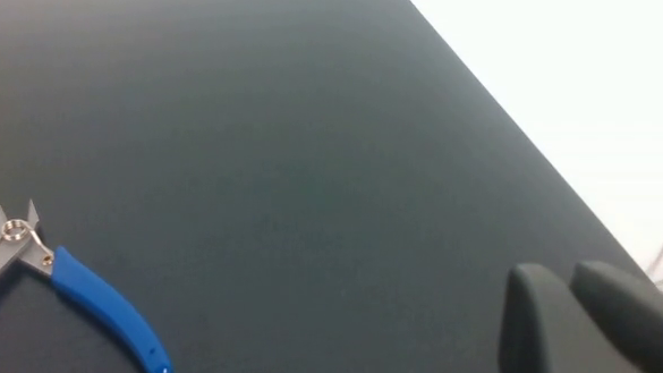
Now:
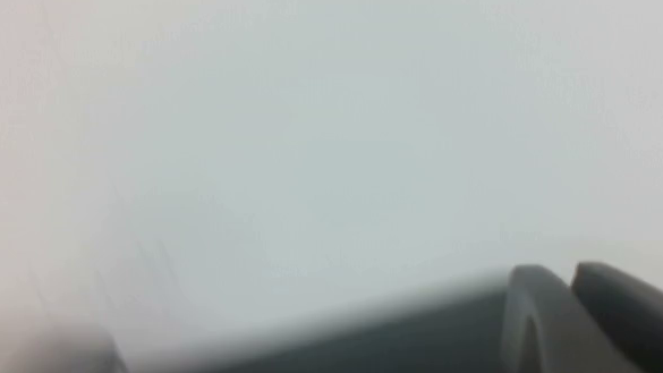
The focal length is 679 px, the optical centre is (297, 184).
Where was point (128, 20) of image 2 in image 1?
out of view
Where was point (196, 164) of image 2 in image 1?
out of view
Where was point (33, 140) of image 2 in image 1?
out of view
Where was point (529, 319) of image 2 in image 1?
on the gripper
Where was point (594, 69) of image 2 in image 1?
out of view
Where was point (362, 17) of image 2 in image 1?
out of view
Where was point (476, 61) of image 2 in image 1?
out of view
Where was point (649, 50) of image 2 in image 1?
out of view
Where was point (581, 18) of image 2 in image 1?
out of view
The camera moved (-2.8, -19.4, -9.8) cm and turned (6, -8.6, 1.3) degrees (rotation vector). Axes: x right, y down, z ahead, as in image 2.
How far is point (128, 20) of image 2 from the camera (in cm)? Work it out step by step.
Same point in image 1: out of view, so can't triangulate
Depth by eye ≈ 54.6 cm
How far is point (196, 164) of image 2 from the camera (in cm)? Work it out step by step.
Same point in image 1: out of view, so can't triangulate
Depth by eye ≈ 61.1 cm
